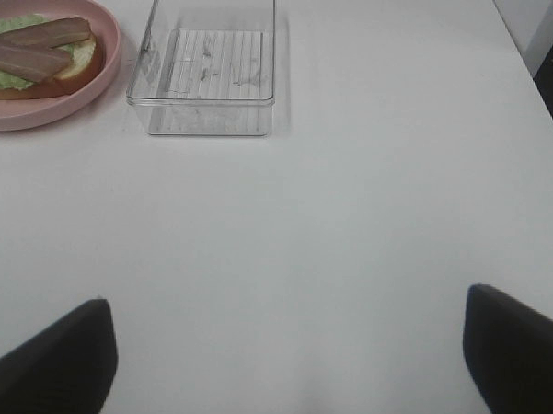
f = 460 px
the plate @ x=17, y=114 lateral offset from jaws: Left: 0.236m.
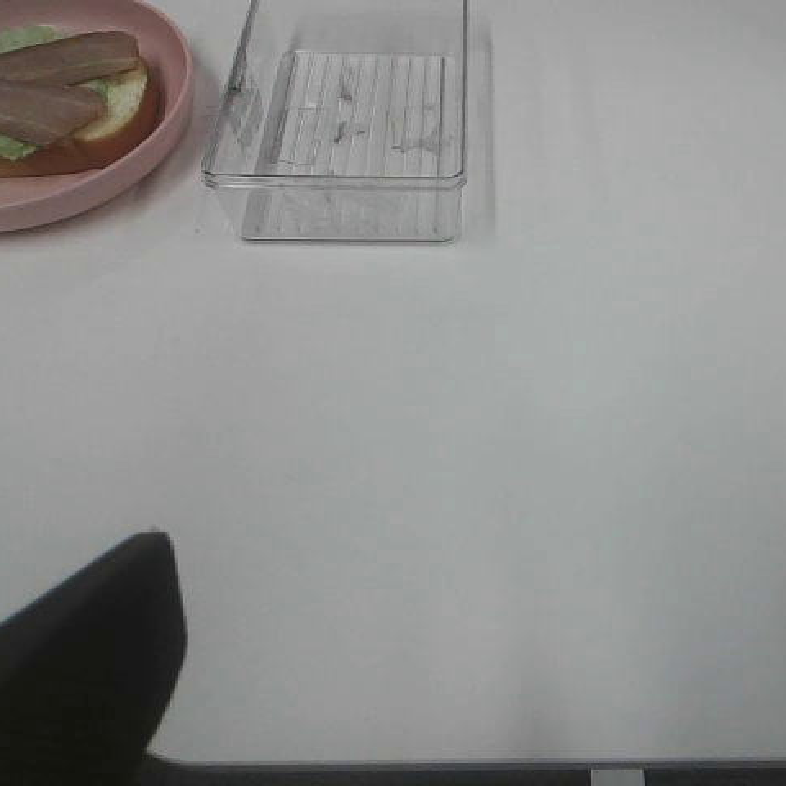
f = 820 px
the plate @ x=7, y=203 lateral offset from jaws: Left: 0.236m.
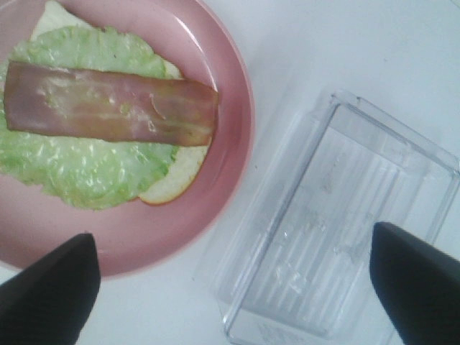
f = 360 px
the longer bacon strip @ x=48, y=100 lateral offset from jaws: Left: 0.107m.
